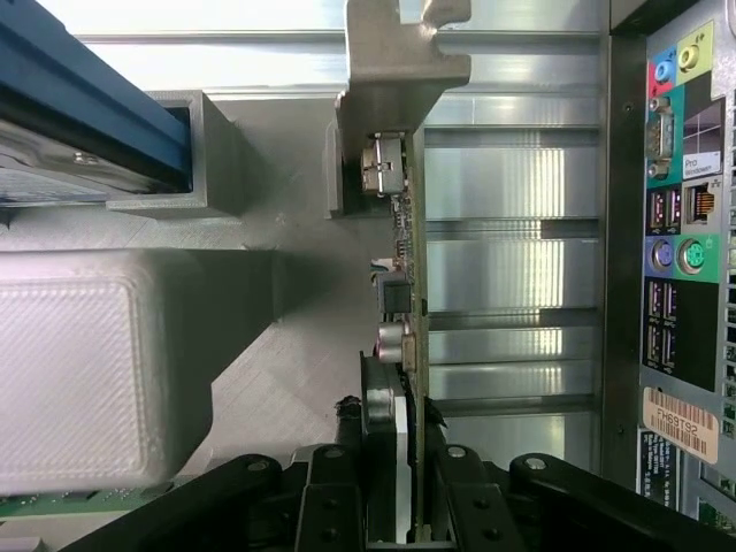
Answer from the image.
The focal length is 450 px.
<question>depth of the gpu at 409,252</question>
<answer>That's 12.1cm.</answer>
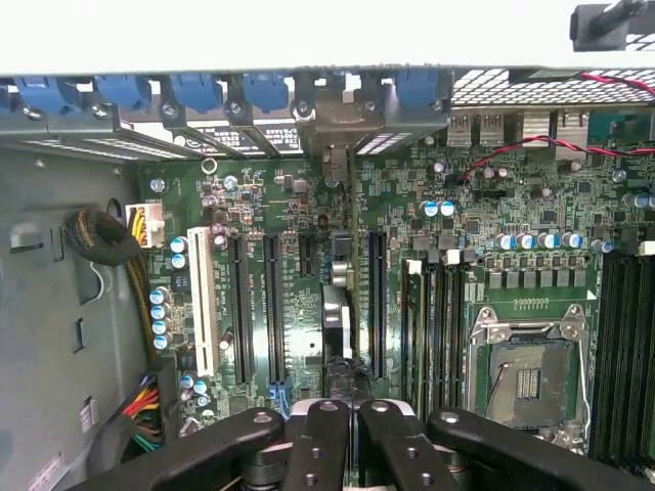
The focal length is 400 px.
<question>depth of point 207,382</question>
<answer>That's 24.3cm.</answer>
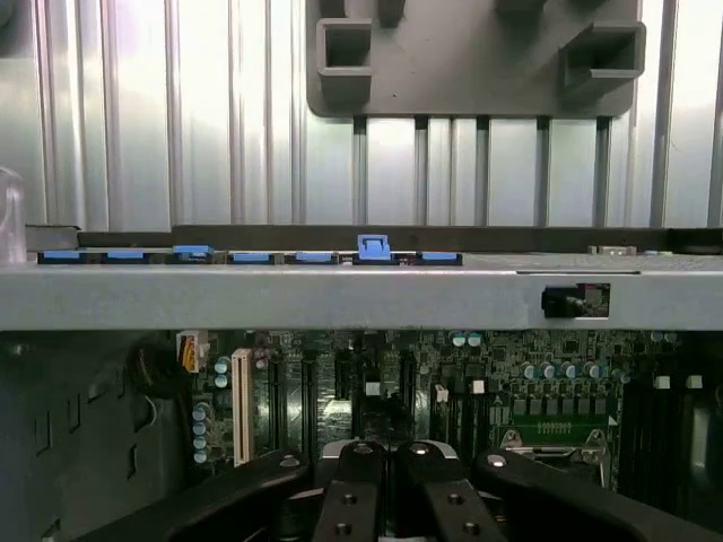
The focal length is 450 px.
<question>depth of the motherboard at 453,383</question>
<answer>That's 27.0cm.</answer>
